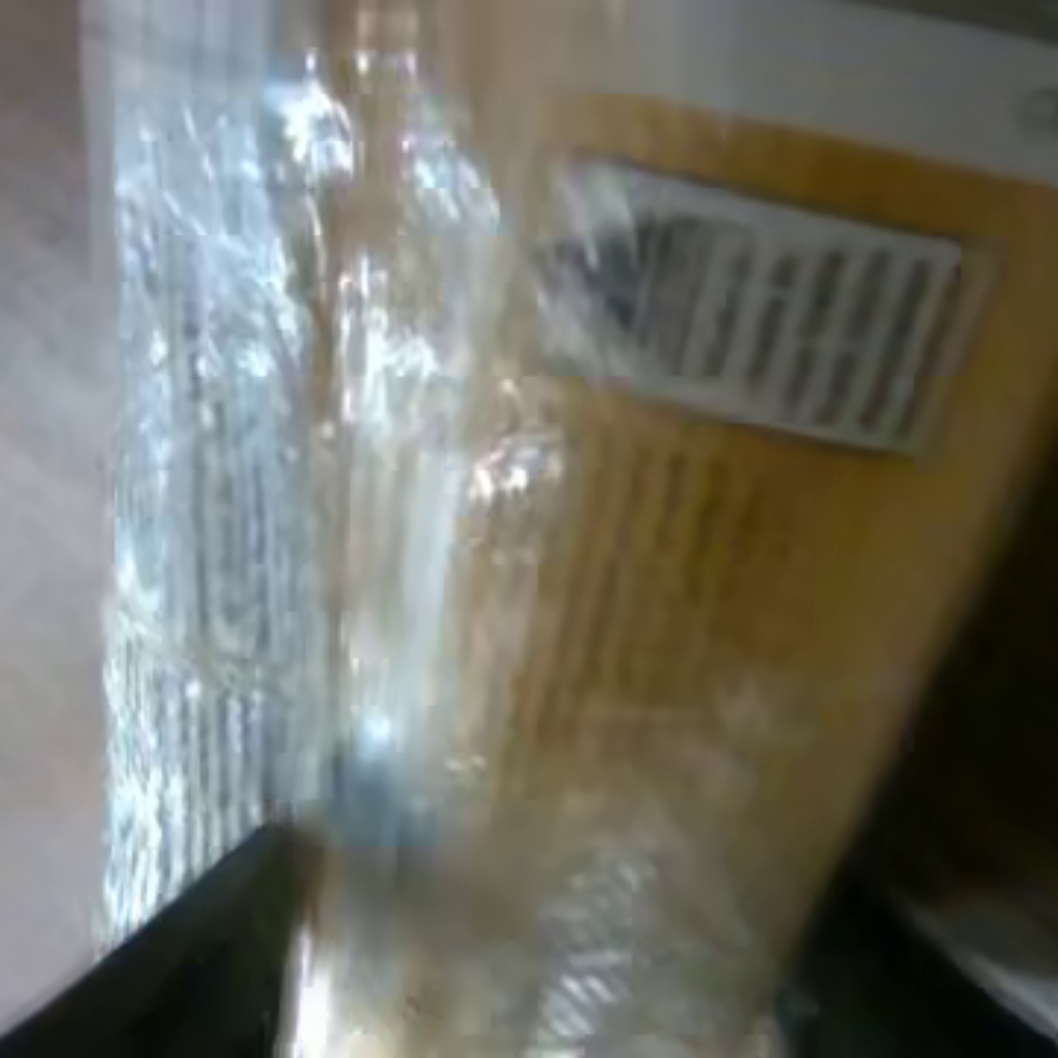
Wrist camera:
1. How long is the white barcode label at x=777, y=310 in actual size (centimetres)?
2.8 cm
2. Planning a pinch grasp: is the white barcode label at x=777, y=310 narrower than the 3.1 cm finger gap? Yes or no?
yes
